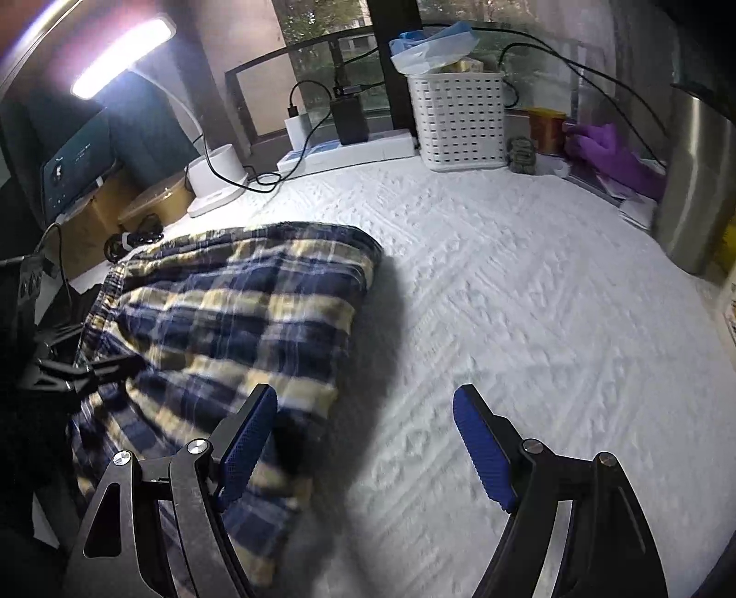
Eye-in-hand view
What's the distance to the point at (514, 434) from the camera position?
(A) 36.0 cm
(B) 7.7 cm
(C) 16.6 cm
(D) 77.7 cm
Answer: B
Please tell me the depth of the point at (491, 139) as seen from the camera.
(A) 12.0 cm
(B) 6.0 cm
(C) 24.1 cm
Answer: C
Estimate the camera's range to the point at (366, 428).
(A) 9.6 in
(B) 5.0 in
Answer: B
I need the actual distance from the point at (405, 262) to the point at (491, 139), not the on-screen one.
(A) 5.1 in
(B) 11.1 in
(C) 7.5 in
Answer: C
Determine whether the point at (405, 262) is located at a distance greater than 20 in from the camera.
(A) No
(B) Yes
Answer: A
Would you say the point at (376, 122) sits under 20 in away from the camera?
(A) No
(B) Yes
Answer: B
